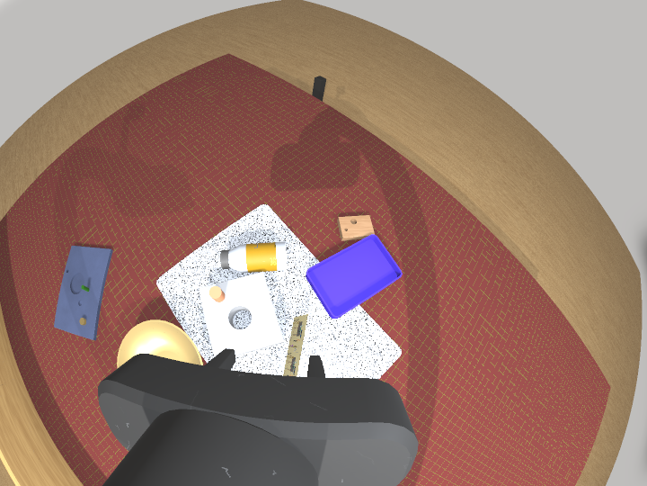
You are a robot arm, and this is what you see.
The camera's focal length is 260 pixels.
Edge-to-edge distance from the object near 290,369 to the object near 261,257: 75mm
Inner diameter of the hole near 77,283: 43mm
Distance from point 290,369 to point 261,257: 169mm
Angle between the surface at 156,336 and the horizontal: 44 deg
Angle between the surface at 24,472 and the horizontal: 90 deg
